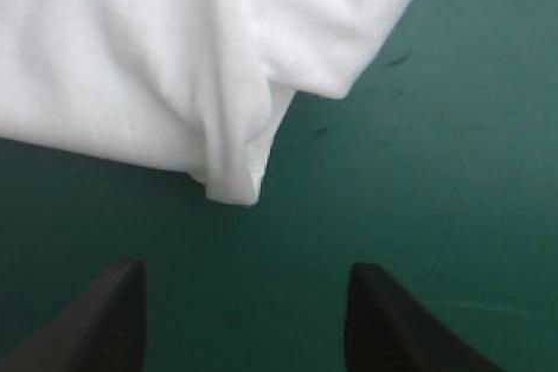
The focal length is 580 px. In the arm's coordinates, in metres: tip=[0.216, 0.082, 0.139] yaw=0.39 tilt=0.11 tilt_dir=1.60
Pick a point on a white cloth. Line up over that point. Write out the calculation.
White cloth: pixel (138, 29)
Spot straight below the gripper: (238, 212)
Offset right in the image ≈ -0.029 m
Offset up in the image ≈ 0.052 m
Image right, in the arm's axes = (cos(yaw), sin(yaw)) = (cos(0.39), sin(0.39)) = (0.925, 0.380)
Image up, in the arm's axes = (-sin(yaw), cos(yaw)) = (-0.380, 0.925)
Move = offset right × image right + offset up × image up = -0.029 × (0.925, 0.380) + 0.052 × (-0.380, 0.925) = (-0.047, 0.037) m
Target = tip + move = (0.216, 0.082) + (-0.047, 0.037) = (0.169, 0.119) m
Distance to move = √((-0.047)² + 0.037²) = 0.060 m
Already lined up (within 0.02 m)? 0.060 ≥ 0.02, so no
